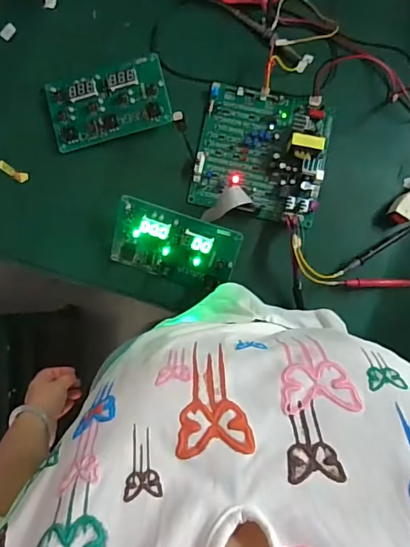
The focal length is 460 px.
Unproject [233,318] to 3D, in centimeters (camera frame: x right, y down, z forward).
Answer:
(3.0, 4.8, 49.1)

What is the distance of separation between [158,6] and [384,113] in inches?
14.32

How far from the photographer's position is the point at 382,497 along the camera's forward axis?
0.22 metres

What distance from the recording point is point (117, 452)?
0.24m

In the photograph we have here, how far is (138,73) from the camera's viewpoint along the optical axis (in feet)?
2.07

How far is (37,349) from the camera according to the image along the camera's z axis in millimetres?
1012

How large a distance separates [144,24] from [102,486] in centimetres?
64.3

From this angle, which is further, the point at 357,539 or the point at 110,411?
the point at 110,411

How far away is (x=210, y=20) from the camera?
667 mm

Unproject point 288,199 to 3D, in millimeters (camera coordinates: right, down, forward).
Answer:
(114, -101, 625)

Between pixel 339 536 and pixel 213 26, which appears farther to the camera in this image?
pixel 213 26

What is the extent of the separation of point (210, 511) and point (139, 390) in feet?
0.27

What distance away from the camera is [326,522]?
0.699 ft

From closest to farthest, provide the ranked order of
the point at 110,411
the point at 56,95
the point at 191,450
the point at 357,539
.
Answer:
the point at 357,539
the point at 191,450
the point at 110,411
the point at 56,95

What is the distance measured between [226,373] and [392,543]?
4.60 inches

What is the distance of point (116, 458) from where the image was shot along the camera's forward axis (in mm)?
240

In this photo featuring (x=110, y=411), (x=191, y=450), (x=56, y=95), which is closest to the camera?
(x=191, y=450)

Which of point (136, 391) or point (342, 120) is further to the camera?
point (342, 120)

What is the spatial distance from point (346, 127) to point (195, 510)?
61.9 cm

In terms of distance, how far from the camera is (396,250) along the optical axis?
0.64 m

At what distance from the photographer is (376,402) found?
0.831ft

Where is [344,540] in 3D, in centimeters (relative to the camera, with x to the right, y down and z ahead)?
(6.2, 11.9, 20.6)

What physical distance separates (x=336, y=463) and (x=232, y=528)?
0.204 feet
